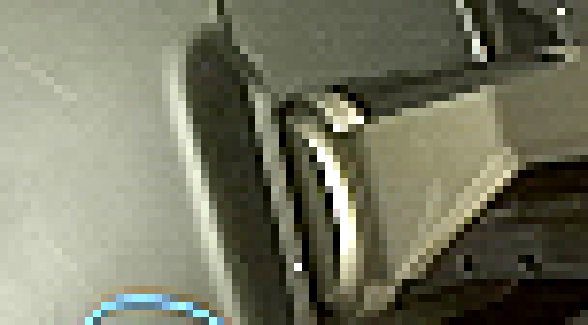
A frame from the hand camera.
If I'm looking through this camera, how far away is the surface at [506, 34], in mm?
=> 509 millimetres
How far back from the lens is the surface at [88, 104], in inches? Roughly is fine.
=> 15 inches
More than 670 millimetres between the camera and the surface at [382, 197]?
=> No
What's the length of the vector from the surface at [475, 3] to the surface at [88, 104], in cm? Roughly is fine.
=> 29 centimetres
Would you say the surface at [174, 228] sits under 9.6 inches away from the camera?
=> No
